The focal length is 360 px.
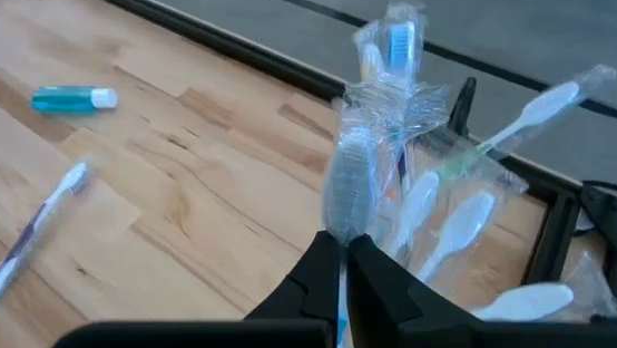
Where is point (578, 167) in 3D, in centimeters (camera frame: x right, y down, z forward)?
(105.5, -2.3, 141.0)

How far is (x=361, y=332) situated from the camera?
0.262 ft

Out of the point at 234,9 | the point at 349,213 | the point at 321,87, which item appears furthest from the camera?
the point at 234,9

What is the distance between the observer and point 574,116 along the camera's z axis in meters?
1.576

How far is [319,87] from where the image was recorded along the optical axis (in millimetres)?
435

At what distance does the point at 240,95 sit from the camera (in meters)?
0.446

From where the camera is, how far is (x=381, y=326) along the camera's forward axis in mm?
66

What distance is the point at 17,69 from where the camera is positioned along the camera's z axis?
0.480 meters

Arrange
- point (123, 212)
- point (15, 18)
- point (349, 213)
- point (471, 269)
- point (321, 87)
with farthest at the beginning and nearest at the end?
point (15, 18)
point (321, 87)
point (123, 212)
point (471, 269)
point (349, 213)

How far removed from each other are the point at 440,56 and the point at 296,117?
1720 mm

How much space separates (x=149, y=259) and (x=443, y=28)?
2128 millimetres

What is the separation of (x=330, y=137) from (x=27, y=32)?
480 mm

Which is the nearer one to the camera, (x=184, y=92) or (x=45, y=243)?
(x=45, y=243)

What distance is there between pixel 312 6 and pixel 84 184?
6.945 feet

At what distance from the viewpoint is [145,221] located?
13.53 inches

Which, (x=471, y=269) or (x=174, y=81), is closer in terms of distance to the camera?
(x=471, y=269)

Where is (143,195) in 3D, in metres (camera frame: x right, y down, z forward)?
(-0.166, 0.022, 0.361)

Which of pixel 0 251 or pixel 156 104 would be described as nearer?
pixel 0 251

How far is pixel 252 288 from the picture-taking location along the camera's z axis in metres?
0.305

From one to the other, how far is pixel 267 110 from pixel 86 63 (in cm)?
26.8

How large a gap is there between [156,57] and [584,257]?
0.533 metres

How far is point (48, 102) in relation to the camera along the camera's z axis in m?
0.420

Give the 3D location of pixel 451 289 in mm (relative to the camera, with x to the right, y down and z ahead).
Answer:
(122, 98, 304)
